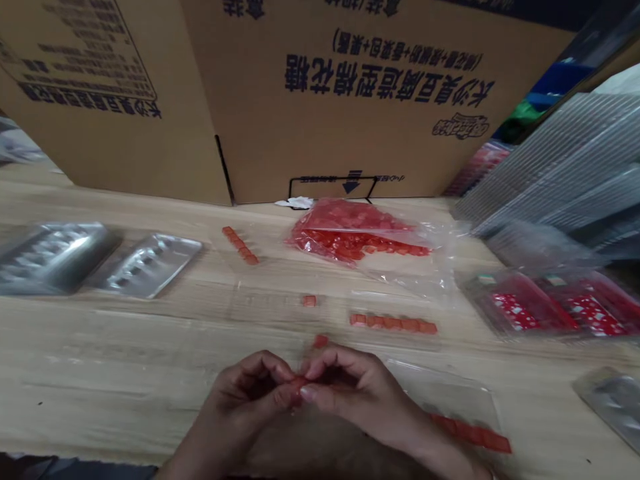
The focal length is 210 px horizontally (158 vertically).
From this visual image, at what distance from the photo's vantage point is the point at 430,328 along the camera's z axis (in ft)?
1.118

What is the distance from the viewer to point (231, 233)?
1.391ft

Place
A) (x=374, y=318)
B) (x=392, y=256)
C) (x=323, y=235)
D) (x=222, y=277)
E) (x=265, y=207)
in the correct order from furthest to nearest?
(x=265, y=207), (x=392, y=256), (x=323, y=235), (x=222, y=277), (x=374, y=318)

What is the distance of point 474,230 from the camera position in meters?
0.562

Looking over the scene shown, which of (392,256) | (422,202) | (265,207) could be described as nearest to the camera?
(392,256)

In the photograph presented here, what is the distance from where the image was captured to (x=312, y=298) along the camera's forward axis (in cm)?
34.0

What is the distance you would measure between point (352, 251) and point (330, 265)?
0.068m

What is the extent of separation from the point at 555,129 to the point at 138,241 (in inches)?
32.79

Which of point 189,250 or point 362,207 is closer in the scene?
point 189,250

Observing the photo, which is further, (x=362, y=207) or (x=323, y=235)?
(x=362, y=207)

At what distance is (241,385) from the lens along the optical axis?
0.186 m

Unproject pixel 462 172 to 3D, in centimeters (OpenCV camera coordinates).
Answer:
(41.7, -26.2, 64.2)

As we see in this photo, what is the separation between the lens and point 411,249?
480 millimetres

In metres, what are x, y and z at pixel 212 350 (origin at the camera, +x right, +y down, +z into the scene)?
(-0.144, 0.196, 0.276)

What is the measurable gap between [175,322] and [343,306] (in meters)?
0.256

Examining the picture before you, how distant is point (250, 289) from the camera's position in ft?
1.162

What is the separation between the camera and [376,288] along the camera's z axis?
384 mm

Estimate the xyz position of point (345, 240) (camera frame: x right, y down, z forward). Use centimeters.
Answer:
(5.1, 0.0, 42.4)

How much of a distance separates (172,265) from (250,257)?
0.134 metres

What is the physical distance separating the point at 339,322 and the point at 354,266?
0.432 feet

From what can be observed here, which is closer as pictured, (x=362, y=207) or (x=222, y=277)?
(x=222, y=277)

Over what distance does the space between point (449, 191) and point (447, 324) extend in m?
0.584

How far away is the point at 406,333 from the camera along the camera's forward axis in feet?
1.098
